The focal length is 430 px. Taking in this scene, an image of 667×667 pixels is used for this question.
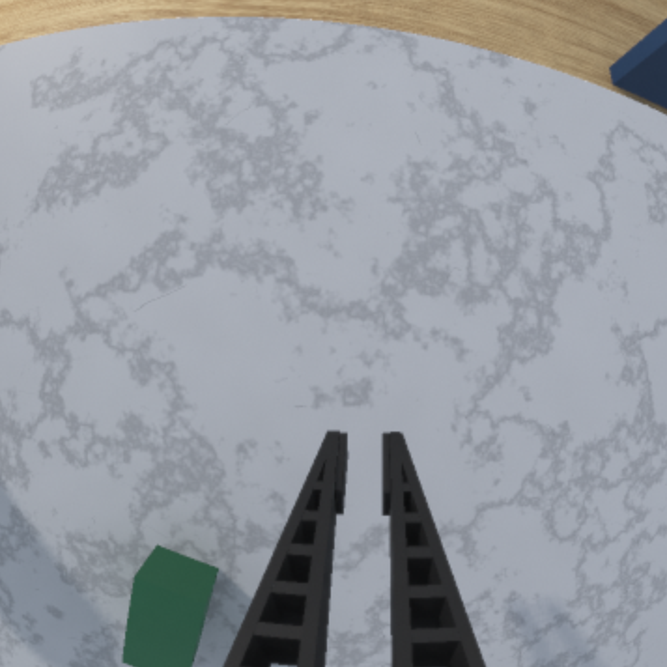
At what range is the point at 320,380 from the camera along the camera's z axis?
0.188 meters

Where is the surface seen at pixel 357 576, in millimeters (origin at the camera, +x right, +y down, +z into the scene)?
(10, 117, 186)

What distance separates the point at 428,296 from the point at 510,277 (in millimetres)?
43

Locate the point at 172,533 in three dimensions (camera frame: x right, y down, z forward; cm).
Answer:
(-7.8, 9.4, 18.2)

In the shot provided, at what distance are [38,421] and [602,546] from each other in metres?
0.311

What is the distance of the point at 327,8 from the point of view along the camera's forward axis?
0.853 meters

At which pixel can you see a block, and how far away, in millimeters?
(167, 613), 149 millimeters

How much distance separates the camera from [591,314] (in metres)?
0.197

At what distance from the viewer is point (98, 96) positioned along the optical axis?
0.185 m

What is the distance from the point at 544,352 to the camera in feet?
0.638

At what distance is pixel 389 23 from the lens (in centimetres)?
86.1

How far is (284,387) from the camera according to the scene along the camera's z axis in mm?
187

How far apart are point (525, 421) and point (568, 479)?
1.74 inches

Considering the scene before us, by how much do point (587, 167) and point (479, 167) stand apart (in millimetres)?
70

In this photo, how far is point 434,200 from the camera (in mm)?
193
